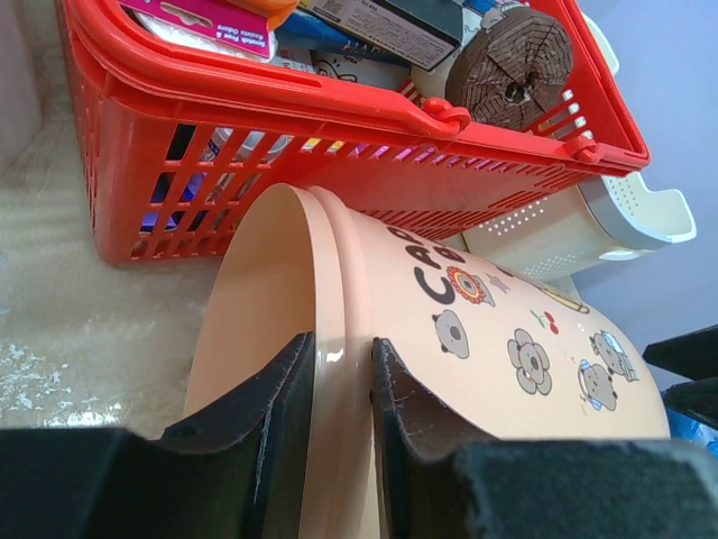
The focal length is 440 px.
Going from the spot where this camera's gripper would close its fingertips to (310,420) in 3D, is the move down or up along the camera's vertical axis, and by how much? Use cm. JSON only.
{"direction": "down", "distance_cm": 1.9}

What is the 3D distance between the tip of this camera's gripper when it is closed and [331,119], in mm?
87

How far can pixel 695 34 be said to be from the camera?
618 millimetres

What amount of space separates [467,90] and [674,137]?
46.8cm

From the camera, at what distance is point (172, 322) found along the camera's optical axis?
0.333m

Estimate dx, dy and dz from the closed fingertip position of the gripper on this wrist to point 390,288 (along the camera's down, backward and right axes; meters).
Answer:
(-0.019, -0.015, 0.017)

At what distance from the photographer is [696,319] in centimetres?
65.6

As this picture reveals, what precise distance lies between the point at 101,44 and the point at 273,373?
0.333ft

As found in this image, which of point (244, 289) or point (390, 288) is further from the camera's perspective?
point (244, 289)

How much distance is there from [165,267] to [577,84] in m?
0.417

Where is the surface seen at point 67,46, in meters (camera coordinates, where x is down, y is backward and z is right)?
(-0.156, -0.299, -0.206)

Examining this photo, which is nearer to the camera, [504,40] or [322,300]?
[322,300]

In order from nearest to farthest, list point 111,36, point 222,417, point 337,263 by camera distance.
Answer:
point 222,417 < point 111,36 < point 337,263

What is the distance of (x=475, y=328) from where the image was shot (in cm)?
17.8

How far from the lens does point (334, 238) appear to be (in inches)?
6.43

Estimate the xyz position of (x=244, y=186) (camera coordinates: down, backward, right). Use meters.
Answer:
(-0.048, -0.246, -0.069)

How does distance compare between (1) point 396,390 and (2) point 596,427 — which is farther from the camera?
(2) point 596,427

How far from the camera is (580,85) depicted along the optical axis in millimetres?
425

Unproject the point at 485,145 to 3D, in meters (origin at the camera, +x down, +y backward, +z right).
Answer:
(-0.069, -0.234, 0.064)

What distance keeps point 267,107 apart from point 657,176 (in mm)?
715

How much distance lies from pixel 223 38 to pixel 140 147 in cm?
11.4

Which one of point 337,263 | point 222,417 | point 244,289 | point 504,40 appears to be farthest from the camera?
point 504,40

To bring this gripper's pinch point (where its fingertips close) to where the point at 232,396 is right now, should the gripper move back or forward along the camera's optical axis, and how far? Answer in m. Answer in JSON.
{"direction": "back", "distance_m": 0.057}

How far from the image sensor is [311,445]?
128 millimetres

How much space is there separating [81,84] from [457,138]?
0.207 metres

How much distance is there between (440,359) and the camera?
158mm

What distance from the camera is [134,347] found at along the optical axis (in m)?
0.312
